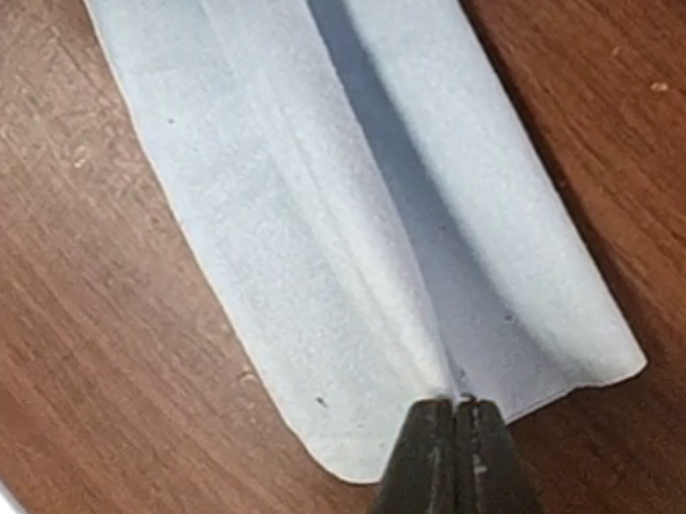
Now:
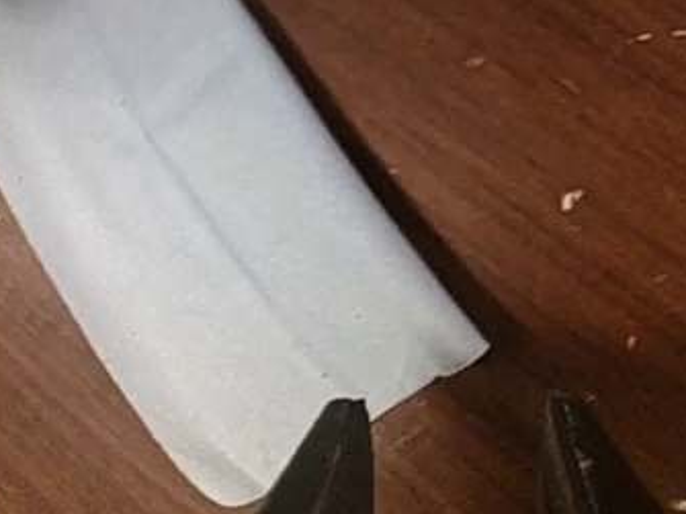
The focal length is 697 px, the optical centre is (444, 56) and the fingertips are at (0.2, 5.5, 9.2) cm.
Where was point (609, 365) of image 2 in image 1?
out of view
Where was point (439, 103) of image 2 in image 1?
[620, 122]
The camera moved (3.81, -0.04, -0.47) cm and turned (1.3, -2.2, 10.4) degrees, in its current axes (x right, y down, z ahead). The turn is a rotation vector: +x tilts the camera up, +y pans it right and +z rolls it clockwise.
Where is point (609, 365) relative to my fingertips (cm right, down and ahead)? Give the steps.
Same point in image 1: out of view, so can't triangulate
Estimated depth ~ 11.2 cm
Right of the camera ~ 2.9 cm
Down from the camera ~ 5.4 cm
From the fingertips = (right, down, depth) - fingertips = (2.9, 5.4, 11.2) - (0.2, 5.5, 9.2) = (2.7, -0.1, 2.0) cm
Between the fingers? no
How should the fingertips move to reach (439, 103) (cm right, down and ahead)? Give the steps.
Same point in image 1: (620, 122)
Lens distortion: small
Without the rotation = (620, 122) rotated by (-1.3, 2.2, -10.4) degrees = (660, 103)
Disparity in x = 660 - 439 = 221 px
Pixels from centre = 660 - 444 = 216 px
Depth = (focal length * move right - pixels from centre * move ahead) / disparity = (697 * 3.81 - 216 * (-0.47)) / 221 = (2655.57 - (-101.52)) / 221 = 2757.09 / 221 = 12.5 cm
Right of the camera = (x - centre x) * depth / focal length = (439 - 444) * 12.5 / 697 = -0.1 cm
Down from the camera = (y - centre y) * depth / focal length = (103 - 56) * 12.5 / 697 = 0.8 cm
From the fingertips = (right, down, depth) - fingertips = (-0.1, 0.8, 12.5) - (0.2, 5.5, 9.2) = (-0.3, -4.7, 3.3) cm
Between the fingers? no
